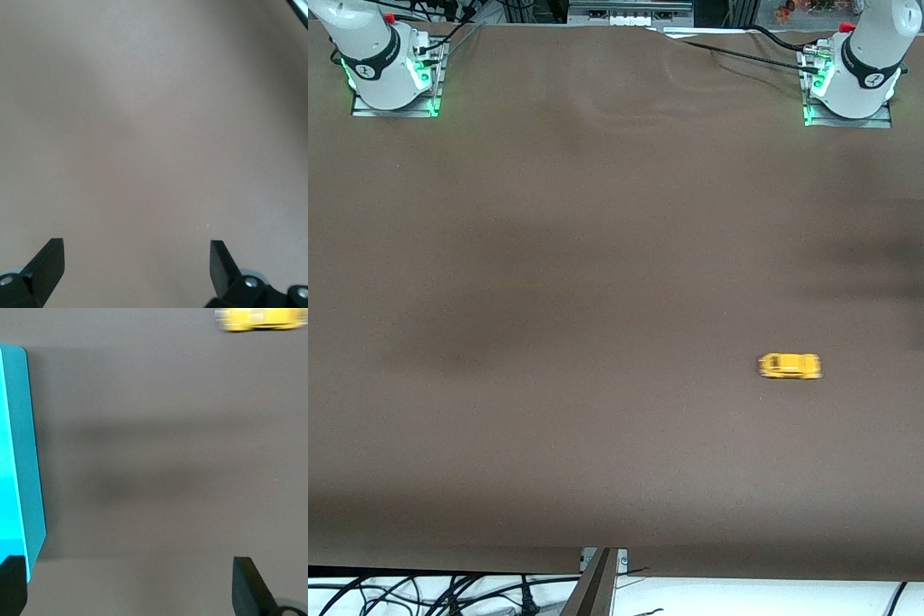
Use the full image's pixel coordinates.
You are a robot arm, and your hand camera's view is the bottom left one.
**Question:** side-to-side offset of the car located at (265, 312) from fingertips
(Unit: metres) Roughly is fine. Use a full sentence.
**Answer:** The side offset from the fingertips to the car located at (265, 312) works out to 0.16 metres to the right.

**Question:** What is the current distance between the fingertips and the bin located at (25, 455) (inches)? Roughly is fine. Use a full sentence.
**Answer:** The separation between the fingertips and the bin located at (25, 455) measures 13 inches.

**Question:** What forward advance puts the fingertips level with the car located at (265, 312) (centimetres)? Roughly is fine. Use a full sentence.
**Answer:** The gripper's remaining advance to be level with the car located at (265, 312) is 33 centimetres.

